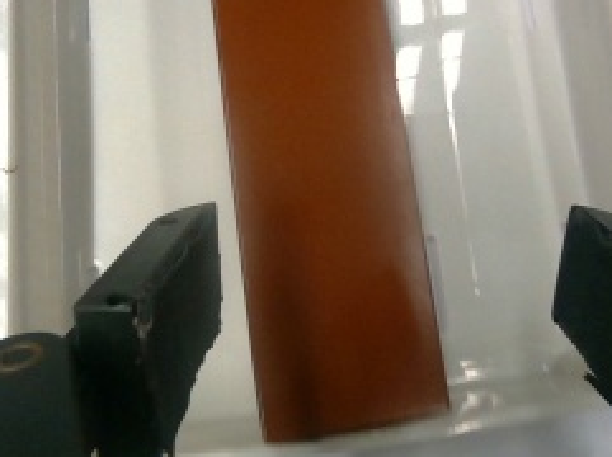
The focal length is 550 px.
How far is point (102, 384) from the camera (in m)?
0.07
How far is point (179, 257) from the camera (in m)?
0.08
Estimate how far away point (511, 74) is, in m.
0.22
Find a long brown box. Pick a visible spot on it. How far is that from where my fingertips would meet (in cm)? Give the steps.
Where the fingertips would meet: at (378, 250), depth ≈ 11.2 cm
Long brown box: at (349, 361), depth ≈ 14.0 cm
Ahead = object depth − fingertip depth = 14.0 − 11.2 = 2.8 cm
Right of the fingertips ≈ -0.5 cm
Down from the fingertips ≈ 3.0 cm
Straight-line distance = √(ahead² + right² + down²) = √(2.8² + (-0.5)² + 3.0²) = 4.1 cm
